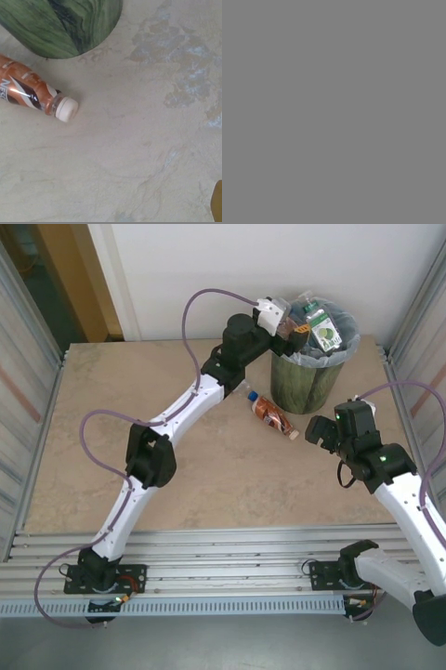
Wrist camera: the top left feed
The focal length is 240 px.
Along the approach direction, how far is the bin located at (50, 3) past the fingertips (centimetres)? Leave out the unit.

20.5

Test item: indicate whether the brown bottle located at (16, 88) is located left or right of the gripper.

left

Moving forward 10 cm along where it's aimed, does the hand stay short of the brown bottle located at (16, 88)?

yes

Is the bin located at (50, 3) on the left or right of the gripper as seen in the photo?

left

